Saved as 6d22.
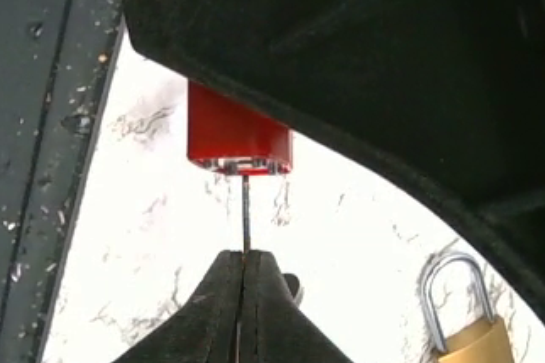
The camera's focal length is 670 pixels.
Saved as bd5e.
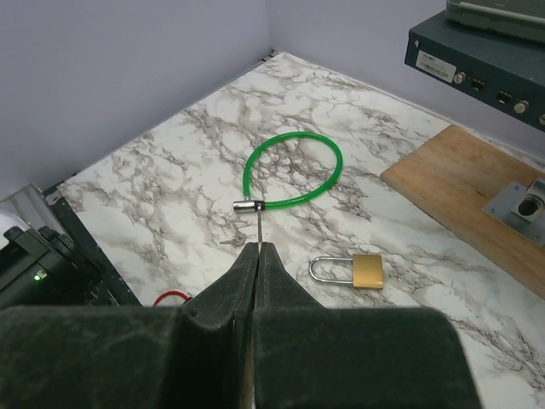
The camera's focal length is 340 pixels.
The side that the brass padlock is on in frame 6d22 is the right.
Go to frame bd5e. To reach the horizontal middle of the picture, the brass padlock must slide left.
